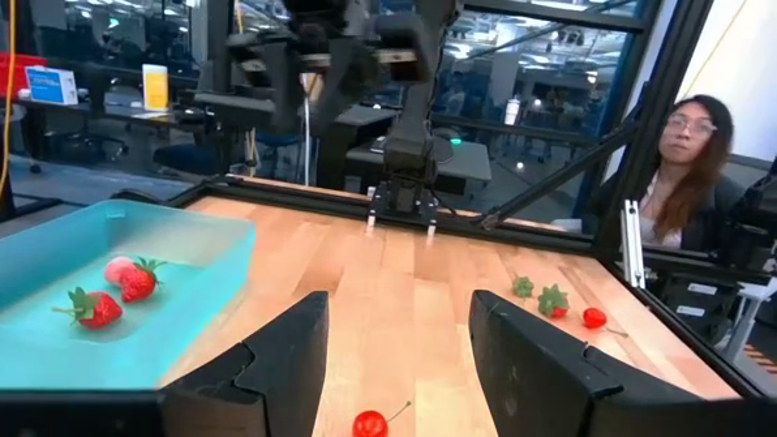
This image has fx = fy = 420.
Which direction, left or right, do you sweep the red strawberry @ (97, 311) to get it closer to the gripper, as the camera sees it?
Right
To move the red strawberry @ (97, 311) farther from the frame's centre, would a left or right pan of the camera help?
Right
